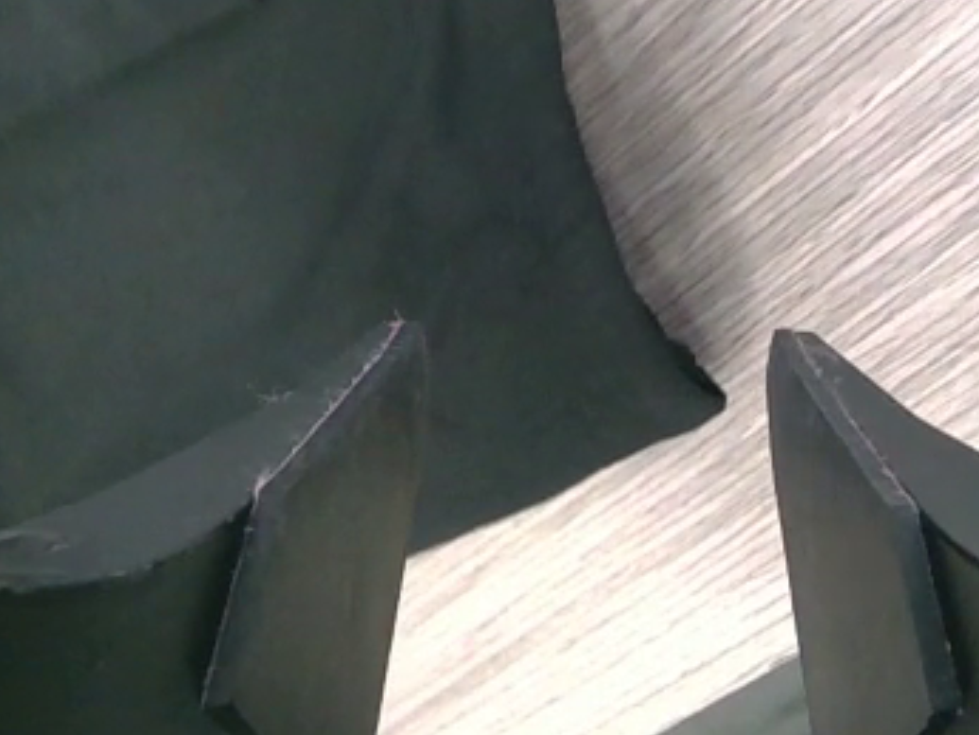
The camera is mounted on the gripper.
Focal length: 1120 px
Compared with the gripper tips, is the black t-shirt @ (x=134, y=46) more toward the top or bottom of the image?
top
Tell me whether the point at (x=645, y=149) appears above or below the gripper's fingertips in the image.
above
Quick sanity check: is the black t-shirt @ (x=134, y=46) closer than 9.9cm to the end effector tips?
no
